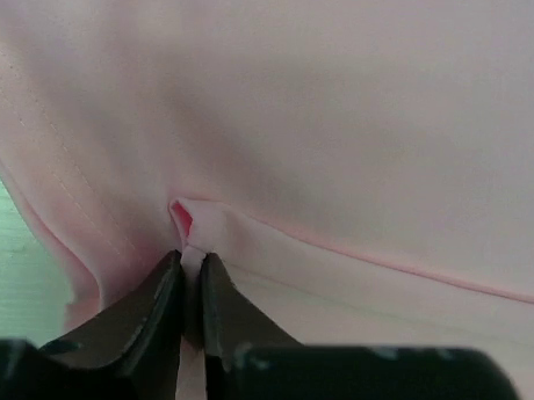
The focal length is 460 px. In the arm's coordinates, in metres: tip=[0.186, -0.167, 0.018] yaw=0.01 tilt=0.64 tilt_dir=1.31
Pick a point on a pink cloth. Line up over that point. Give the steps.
Pink cloth: at (334, 107)
Going straight down, the gripper lands at: (193, 256)
Error right in the picture ≈ 0.045 m
Error up in the picture ≈ 0.049 m
Picture right, in the arm's axes = (cos(yaw), sin(yaw)) = (cos(0.01), sin(0.01)) = (1.000, 0.010)
Picture up, in the arm's axes = (-sin(yaw), cos(yaw)) = (-0.010, 1.000)
Move = error right · picture right + error up · picture up = 0.045 · (1.000, 0.010) + 0.049 · (-0.010, 1.000) = (0.045, 0.049) m
Target = tip + move = (0.186, -0.167) + (0.045, 0.049) = (0.231, -0.118) m
Length of the move = √(0.045² + 0.049²) = 0.067 m
Already lined up (within 0.02 m)? 0.067 ≥ 0.02, so no
